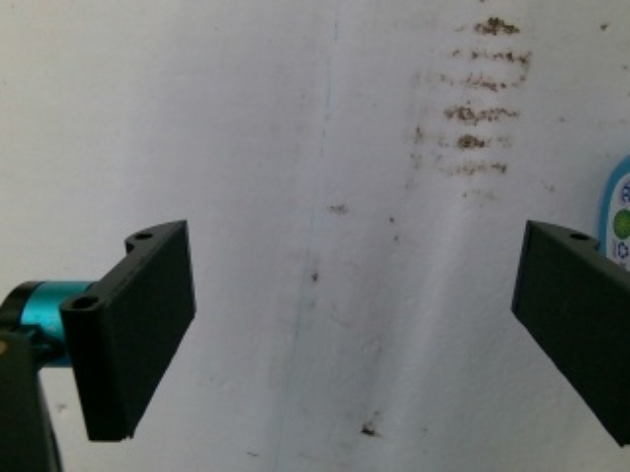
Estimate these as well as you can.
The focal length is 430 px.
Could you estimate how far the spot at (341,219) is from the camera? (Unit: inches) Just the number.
7.2
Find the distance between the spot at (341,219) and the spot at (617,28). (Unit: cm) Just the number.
12.8
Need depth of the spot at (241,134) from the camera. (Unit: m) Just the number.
0.185
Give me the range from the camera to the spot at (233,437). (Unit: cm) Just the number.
20.5
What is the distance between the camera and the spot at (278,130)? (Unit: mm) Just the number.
182
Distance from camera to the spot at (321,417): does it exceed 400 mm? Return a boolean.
false
